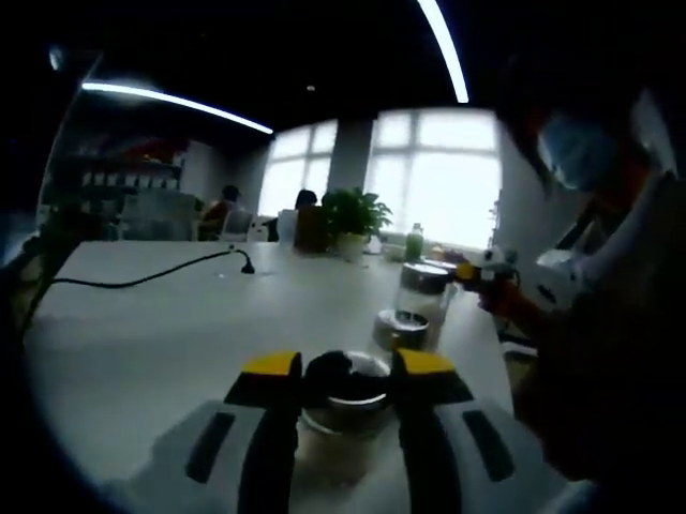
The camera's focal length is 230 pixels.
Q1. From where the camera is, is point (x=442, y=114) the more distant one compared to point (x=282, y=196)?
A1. Nope

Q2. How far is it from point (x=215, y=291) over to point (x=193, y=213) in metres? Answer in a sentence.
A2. As the crow flies, point (x=215, y=291) to point (x=193, y=213) is 1.12m.

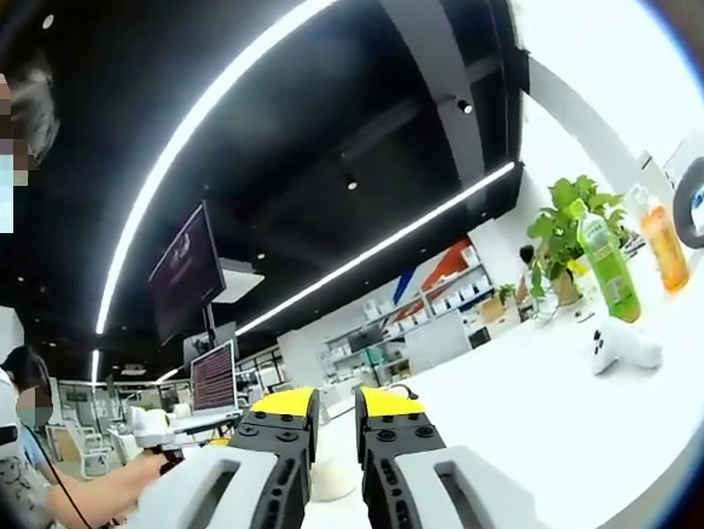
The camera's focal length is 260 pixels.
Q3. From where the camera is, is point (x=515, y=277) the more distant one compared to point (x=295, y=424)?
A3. Yep

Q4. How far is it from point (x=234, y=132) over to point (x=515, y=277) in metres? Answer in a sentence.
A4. As the crow flies, point (x=234, y=132) to point (x=515, y=277) is 5.12m.

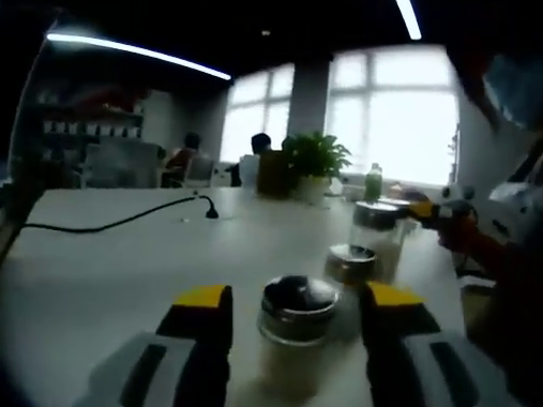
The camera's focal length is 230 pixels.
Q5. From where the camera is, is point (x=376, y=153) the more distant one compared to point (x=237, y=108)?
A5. Nope

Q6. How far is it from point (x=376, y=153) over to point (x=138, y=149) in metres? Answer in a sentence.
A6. As the crow flies, point (x=376, y=153) to point (x=138, y=149) is 2.43m.

